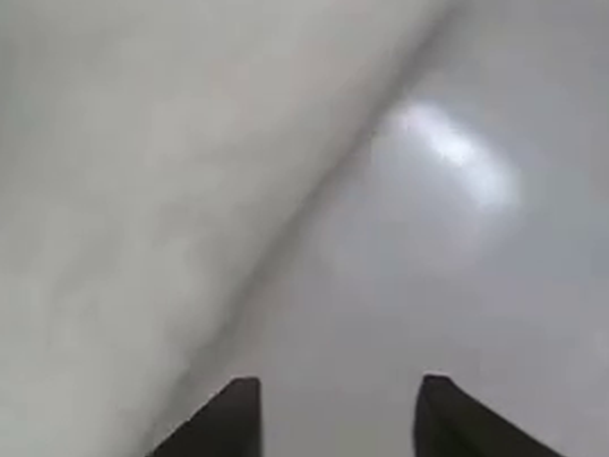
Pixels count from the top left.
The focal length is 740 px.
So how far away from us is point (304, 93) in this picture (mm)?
274 mm
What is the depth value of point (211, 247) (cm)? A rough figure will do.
27 cm
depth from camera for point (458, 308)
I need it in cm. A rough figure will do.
25 cm
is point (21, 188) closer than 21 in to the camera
yes
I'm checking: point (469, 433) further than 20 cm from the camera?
no
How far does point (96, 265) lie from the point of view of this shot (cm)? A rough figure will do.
28 cm
